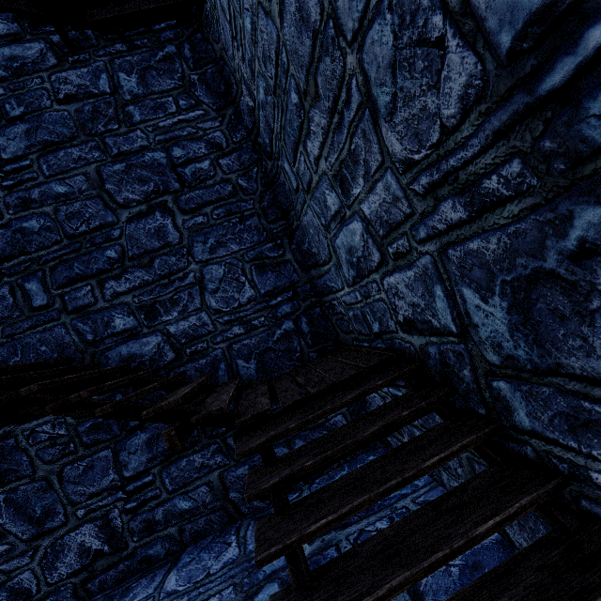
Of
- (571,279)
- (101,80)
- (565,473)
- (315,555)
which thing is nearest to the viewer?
(571,279)

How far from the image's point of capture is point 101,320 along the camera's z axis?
448 centimetres

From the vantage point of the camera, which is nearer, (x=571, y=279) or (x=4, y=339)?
(x=571, y=279)

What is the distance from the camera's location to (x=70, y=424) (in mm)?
4273

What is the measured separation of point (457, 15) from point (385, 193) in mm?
1035

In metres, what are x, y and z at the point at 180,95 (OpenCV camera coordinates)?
(-2.01, -3.44, 5.04)

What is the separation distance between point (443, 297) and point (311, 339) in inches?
119

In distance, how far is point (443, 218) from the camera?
5.66ft

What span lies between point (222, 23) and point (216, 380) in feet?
17.2

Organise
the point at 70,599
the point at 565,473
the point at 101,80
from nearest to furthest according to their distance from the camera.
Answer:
the point at 565,473, the point at 70,599, the point at 101,80

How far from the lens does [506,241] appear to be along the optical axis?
4.61 ft

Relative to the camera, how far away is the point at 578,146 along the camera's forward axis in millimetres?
1009

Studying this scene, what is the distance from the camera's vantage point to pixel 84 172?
4.69 m

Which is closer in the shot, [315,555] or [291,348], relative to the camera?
[315,555]

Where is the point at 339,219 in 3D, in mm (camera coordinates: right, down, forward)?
(407, -848, 3139)

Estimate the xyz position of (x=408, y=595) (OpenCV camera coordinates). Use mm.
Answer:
(862, 2369, 2410)

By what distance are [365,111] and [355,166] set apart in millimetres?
450

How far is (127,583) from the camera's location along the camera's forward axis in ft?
13.4

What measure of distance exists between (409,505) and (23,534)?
5075mm

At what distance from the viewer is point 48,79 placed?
4781mm

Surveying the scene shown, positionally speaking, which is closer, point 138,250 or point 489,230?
point 489,230

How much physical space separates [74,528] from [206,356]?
9.38 feet

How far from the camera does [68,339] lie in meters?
4.39
